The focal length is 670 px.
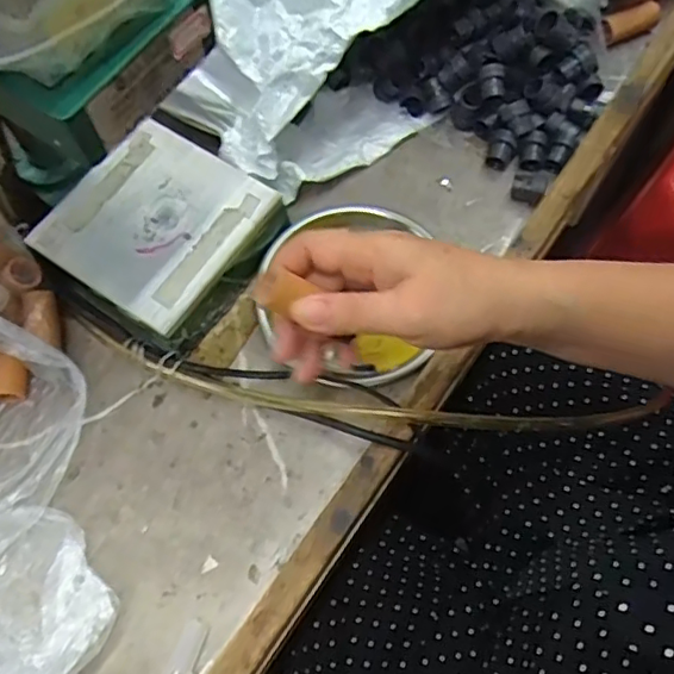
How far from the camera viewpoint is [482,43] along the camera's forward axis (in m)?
0.513

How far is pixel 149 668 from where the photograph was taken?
14.97 inches

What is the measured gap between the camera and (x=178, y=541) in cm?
40.5

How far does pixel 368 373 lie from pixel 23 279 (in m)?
0.235

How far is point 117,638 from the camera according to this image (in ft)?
1.264

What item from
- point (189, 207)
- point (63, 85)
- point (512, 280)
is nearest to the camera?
point (63, 85)

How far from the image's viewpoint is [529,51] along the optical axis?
1.623 feet

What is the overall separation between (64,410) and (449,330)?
25.8 cm

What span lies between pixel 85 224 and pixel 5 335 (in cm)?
9.0

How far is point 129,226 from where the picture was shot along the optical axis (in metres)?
0.443

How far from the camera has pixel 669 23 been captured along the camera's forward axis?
0.532 meters

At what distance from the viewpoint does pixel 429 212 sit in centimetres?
49.4

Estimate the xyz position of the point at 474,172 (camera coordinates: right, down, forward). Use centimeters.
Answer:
(10.3, -12.3, 50.4)

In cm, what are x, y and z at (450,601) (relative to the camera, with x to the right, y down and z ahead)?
(8.0, 18.6, 47.4)

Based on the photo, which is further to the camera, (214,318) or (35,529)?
(214,318)

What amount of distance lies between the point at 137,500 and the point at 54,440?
0.065m

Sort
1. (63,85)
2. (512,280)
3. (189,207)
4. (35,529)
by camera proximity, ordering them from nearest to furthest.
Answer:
(63,85) < (512,280) < (35,529) < (189,207)

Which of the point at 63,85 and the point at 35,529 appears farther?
the point at 35,529

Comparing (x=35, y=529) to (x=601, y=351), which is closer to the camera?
(x=601, y=351)

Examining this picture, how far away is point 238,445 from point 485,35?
1.164ft

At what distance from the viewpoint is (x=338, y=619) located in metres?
0.484

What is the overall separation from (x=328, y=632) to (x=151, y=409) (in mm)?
206

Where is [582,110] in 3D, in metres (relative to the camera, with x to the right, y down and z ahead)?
(0.184, -0.169, 0.504)
